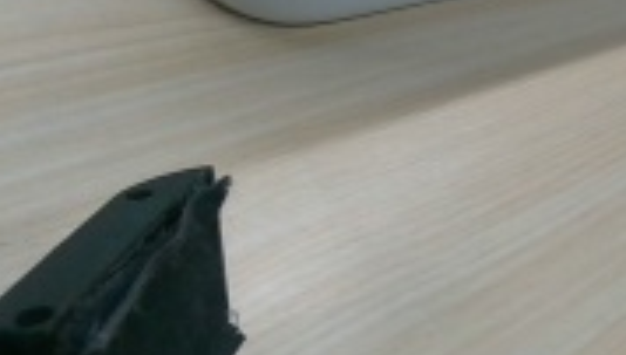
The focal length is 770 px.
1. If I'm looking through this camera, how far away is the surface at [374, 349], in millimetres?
159
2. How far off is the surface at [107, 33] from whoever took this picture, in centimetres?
18.8
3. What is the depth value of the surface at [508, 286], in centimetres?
17.6
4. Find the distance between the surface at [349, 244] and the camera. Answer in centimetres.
17.2
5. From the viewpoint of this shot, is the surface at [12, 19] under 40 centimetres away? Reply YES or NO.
YES
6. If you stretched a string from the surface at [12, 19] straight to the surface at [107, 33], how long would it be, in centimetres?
1.9
